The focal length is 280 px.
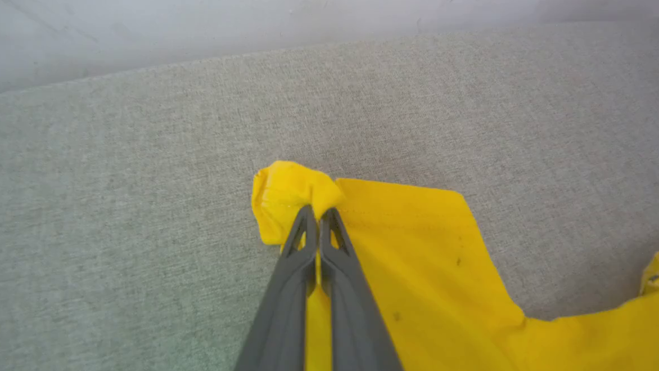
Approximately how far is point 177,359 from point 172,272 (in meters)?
0.04

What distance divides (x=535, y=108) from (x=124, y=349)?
27.8 cm

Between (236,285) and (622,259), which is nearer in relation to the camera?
(236,285)

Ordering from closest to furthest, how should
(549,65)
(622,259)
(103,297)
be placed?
(103,297) → (622,259) → (549,65)

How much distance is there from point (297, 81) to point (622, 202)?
22.8 cm

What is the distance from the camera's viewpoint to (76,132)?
0.479 feet

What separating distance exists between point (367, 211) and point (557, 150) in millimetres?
144

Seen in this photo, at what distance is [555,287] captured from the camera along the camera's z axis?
14.8 cm

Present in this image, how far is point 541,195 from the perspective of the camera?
0.17 meters

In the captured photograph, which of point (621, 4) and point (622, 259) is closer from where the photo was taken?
point (622, 259)

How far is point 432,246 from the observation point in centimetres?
14.6

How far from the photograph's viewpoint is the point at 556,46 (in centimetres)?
22.9

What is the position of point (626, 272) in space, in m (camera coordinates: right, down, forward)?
(0.176, 0.052, 0.158)

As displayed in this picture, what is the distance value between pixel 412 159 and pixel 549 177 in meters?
0.09

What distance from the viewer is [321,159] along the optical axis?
0.517 feet

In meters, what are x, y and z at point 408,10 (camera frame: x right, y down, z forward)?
(0.086, -0.190, 0.290)

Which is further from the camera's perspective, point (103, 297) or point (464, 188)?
point (464, 188)

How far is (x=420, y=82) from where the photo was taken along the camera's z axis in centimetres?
19.2

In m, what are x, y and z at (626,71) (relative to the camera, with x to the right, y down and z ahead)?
(0.265, -0.101, 0.228)

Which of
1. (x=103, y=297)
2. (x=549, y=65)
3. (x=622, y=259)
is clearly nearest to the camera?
(x=103, y=297)

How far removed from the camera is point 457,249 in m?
0.15

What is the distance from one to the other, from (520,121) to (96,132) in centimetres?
26.5

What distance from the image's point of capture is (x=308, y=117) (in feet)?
0.55
